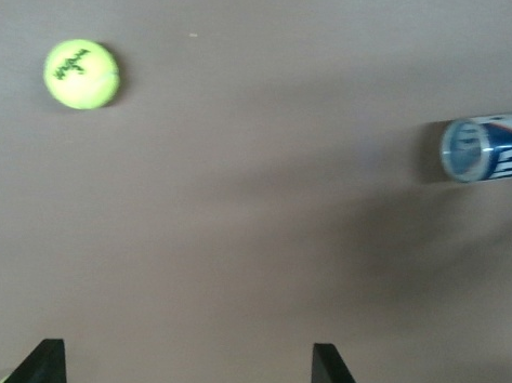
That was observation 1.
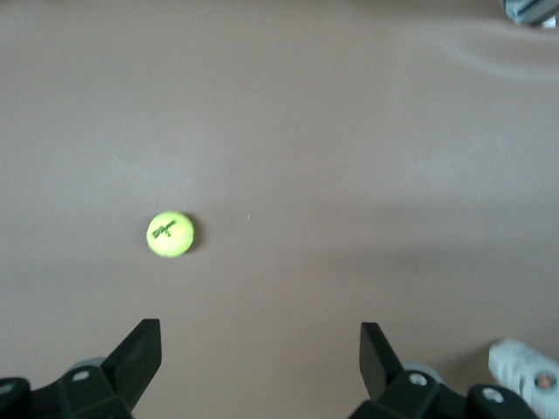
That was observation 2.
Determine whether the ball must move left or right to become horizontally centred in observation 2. right
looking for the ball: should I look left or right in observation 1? left
